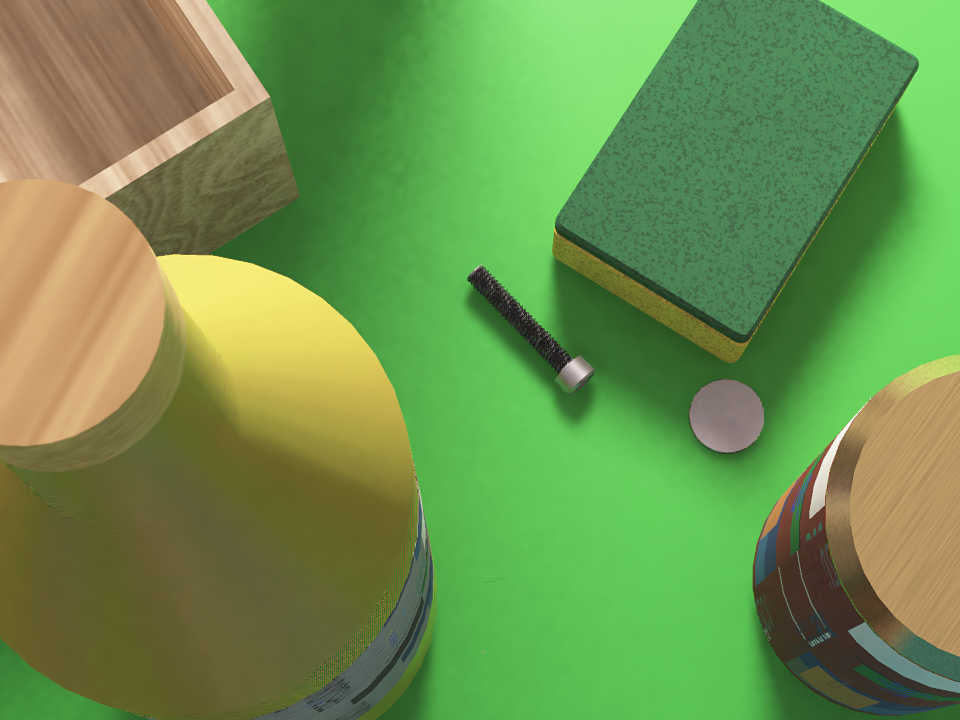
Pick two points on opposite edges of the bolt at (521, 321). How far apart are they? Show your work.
Actual span ≈ 4.1 cm
Endpoints: (471, 272), (584, 384)
Span in the image = √((584 − 471)² + (384 − 272)²) = 159 px
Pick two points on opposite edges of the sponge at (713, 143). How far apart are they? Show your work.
Actual span ≈ 5.6 cm
Endpoints: (635, 95), (827, 214)
Span in the image = √((827 − 635)² + (214 − 95)²) = 226 px
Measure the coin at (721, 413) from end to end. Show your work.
Actual span ≈ 1.9 cm
Endpoints: (693, 400), (760, 433)
Span in the image = √((760 − 693)² + (433 − 400)²) = 75 px
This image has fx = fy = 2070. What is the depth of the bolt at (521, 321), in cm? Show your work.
Distance = focal length × actual span / span in the image = 2070 × 4.1 / 159 = 53.4 cm
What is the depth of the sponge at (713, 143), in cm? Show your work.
Distance = focal length × actual span / span in the image = 2070 × 5.6 / 226 = 51.3 cm
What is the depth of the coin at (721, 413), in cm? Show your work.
Distance = focal length × actual span / span in the image = 2070 × 1.9 / 75 = 52.4 cm
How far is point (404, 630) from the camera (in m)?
0.414
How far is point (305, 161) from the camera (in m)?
0.545
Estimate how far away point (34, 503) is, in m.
0.288
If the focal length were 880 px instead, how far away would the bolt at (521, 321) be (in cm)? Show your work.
Distance = focal length × actual span / span in the image = 880 × 4.1 / 159 = 22.7 cm
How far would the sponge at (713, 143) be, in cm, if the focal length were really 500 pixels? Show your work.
Distance = focal length × actual span / span in the image = 500 × 5.6 / 226 = 12.4 cm
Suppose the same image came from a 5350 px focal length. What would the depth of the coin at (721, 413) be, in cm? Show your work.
Distance = focal length × actual span / span in the image = 5350 × 1.9 / 75 = 135.5 cm
